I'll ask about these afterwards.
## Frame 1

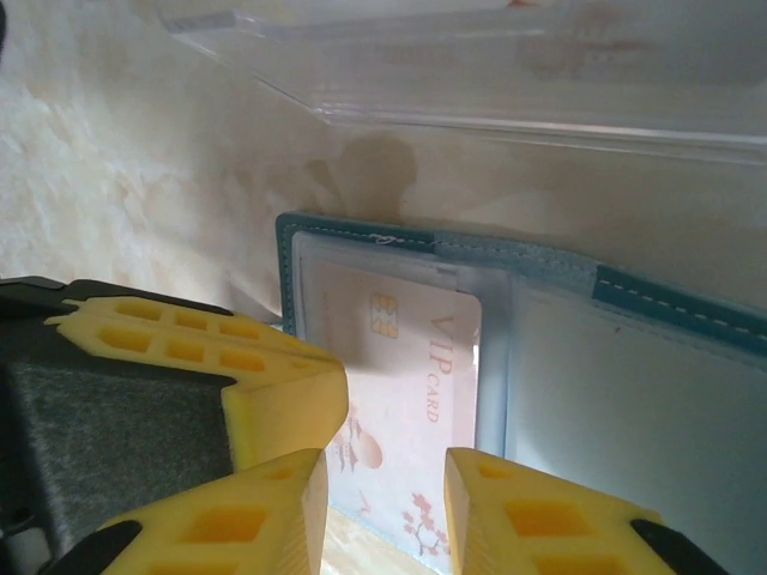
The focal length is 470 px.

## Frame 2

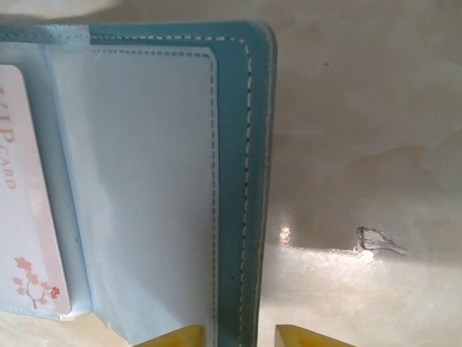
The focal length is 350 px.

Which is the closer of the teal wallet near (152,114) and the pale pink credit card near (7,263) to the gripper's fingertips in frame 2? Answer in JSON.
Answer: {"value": "teal wallet"}
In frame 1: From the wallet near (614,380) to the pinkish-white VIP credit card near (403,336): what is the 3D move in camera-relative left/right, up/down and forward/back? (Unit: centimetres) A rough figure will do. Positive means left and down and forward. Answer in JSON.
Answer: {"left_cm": 4, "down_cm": -1, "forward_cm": 2}
